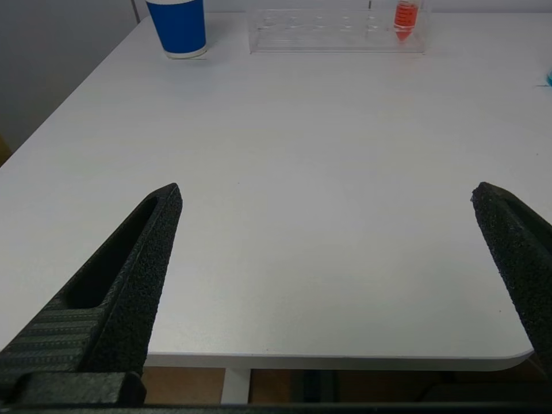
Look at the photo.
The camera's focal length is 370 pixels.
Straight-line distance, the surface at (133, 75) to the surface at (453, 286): 45 centimeters.
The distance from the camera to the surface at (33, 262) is 27 centimeters.
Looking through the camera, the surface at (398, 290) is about 24 centimeters away.
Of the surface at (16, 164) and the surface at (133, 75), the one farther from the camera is the surface at (133, 75).
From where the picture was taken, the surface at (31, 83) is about 82 centimeters away.
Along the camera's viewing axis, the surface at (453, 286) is 24 centimeters out.
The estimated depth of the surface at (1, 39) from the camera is 75 centimeters.
